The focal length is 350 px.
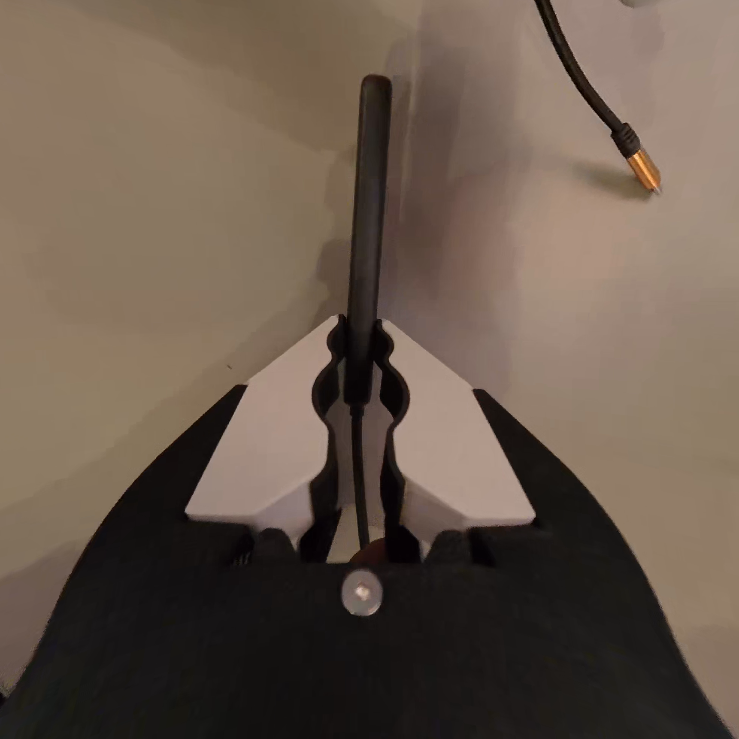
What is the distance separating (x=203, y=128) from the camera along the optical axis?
16.9 centimetres

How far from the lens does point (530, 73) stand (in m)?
0.169

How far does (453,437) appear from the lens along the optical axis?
0.081 metres

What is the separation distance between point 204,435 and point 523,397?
145mm

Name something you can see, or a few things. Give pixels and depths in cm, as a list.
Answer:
- slim black hub (371, 192): 12.4 cm
- copper plug (642, 168): 16.1 cm
- grey table (126, 166): 16.9 cm

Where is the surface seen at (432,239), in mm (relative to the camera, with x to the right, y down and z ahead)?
(31, -65, 170)

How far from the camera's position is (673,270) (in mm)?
170

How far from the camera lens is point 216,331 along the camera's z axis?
0.170m

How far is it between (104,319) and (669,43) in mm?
313

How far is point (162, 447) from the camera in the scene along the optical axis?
17.0cm

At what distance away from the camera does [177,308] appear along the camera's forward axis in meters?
0.170

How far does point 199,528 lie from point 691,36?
29.1 centimetres

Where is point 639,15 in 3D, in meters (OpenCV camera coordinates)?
(0.134, -0.176, 0.169)

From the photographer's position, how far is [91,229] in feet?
0.554

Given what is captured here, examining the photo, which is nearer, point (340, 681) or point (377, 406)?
point (340, 681)

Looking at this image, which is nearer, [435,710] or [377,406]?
[435,710]

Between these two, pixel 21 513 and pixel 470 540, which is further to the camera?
pixel 21 513
